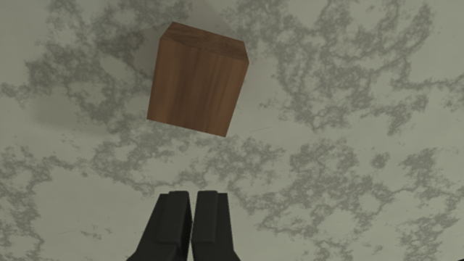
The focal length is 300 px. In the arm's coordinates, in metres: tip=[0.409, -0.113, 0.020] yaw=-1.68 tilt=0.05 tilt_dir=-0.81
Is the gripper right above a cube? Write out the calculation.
Cube: pixel (197, 79)
Spot straight below the gripper: (207, 96)
Gap right in the image: about -0.004 m
Gap up in the image: about 0.011 m
Image right, in the arm's axes = (cos(yaw), sin(yaw)) = (cos(-1.68), sin(-1.68)) = (-0.109, -0.994)
Image up, in the arm's axes = (-sin(yaw), cos(yaw)) = (0.994, -0.109)
Move = gap right * image right + gap up * image up = -0.004 * (-0.109, -0.994) + 0.011 * (0.994, -0.109) = (0.011, 0.003) m
Target = tip + move = (0.409, -0.113) + (0.011, 0.003) = (0.420, -0.110) m
Length of the move = sqrt(0.011^2 + 0.003^2) = 0.011 m
Lined up (within 0.02 m)? 0.011 < 0.02, so yes
